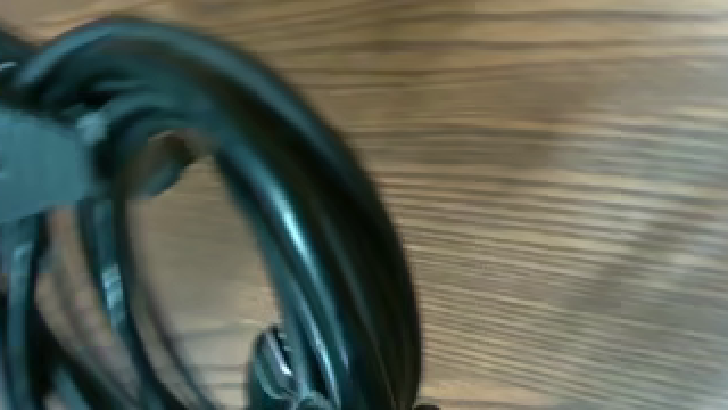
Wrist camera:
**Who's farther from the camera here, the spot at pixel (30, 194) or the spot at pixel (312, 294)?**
Farther: the spot at pixel (30, 194)

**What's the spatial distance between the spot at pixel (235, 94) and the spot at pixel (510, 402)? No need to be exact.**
Around 19 centimeters.

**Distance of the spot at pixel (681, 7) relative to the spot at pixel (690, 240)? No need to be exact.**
Approximately 7 centimeters.

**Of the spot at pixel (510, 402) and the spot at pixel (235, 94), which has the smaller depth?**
The spot at pixel (235, 94) is closer.

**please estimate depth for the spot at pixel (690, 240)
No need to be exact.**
It's about 21 centimeters away.

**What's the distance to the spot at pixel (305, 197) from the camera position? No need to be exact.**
Estimated at 10 centimeters.

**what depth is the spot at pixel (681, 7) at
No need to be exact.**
It's roughly 20 centimeters from the lens.

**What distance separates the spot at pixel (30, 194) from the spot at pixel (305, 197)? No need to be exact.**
Approximately 6 centimeters.

